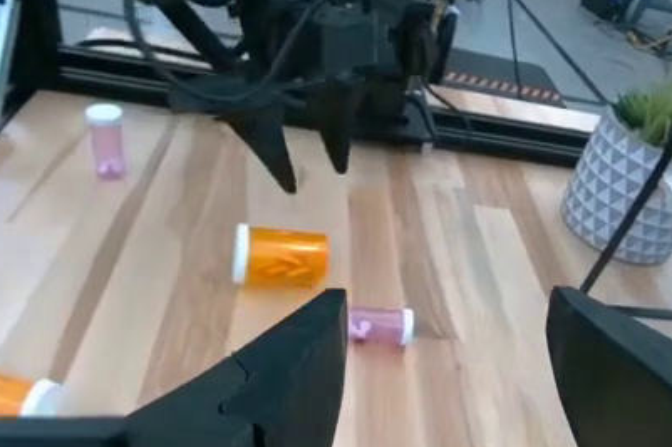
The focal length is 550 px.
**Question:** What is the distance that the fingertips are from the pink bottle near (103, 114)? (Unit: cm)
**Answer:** 44.4

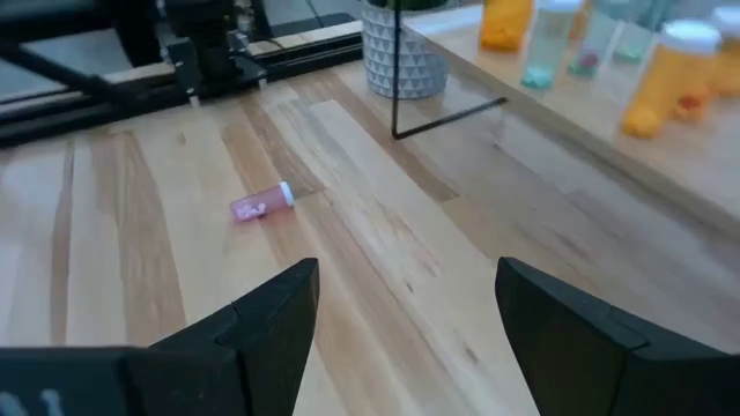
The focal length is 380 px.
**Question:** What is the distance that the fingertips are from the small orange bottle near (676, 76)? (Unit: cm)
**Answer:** 20.7

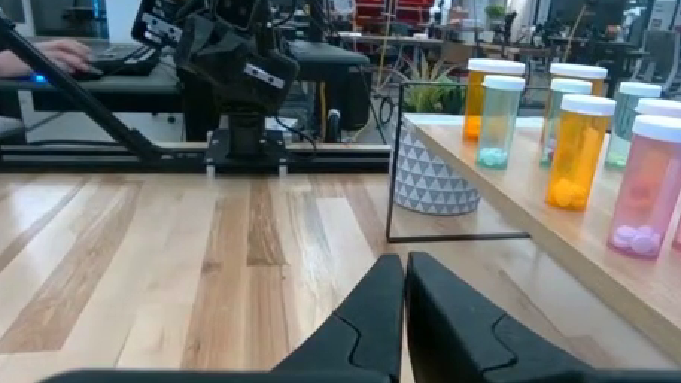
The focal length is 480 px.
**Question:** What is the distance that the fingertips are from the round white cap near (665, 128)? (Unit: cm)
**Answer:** 15.4

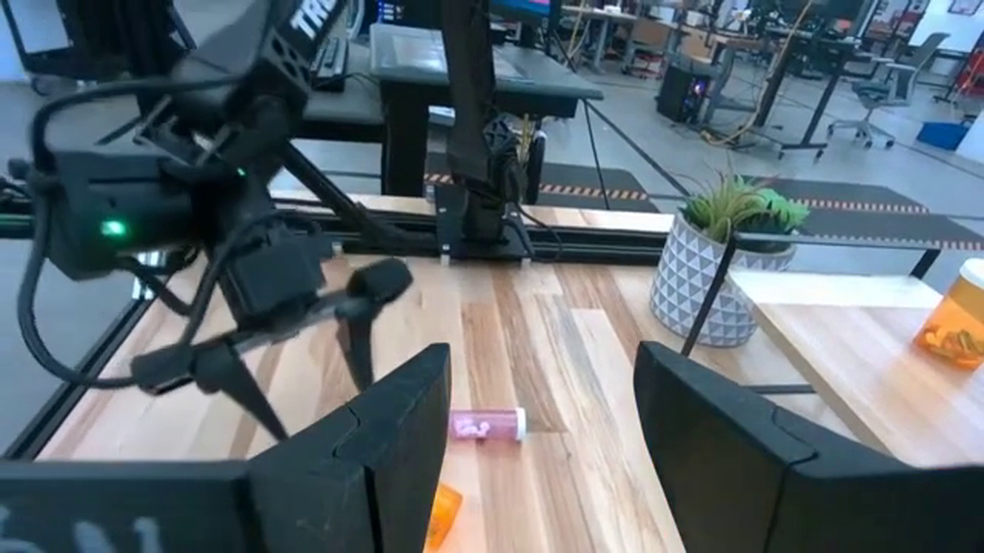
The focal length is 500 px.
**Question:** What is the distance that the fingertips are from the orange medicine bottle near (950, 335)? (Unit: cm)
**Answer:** 38.6

